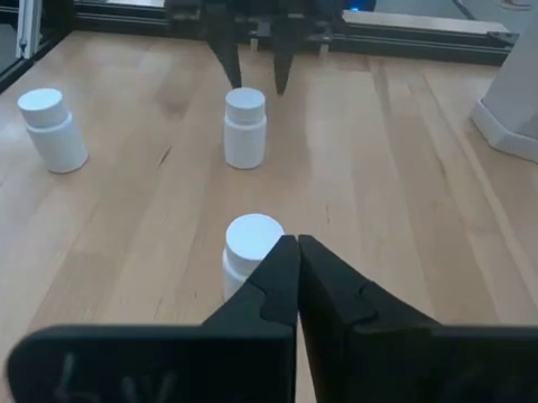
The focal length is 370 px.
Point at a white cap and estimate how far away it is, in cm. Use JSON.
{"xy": [244, 100], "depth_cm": 32.4}
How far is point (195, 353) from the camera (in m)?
0.03
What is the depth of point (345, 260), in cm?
29.4
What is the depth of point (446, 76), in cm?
52.5
